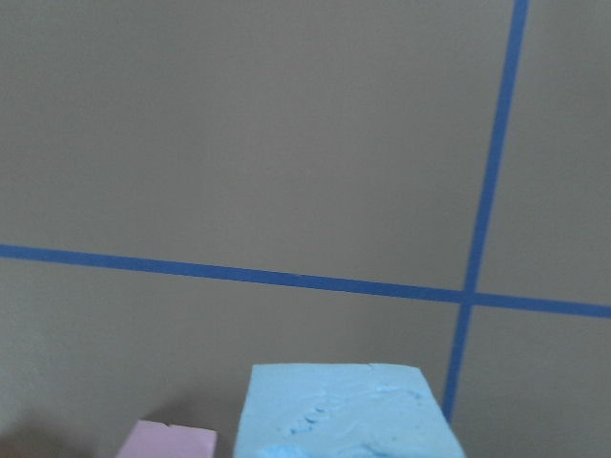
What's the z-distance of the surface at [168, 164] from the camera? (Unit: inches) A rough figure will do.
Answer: 13 in
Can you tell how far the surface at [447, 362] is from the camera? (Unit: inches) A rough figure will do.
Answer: 14 in
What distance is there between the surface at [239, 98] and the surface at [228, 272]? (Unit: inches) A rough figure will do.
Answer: 5 in
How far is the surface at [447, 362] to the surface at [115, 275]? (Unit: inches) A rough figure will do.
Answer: 11 in
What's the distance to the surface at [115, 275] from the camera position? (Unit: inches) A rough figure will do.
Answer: 13 in
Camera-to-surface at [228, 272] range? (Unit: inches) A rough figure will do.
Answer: 13 in
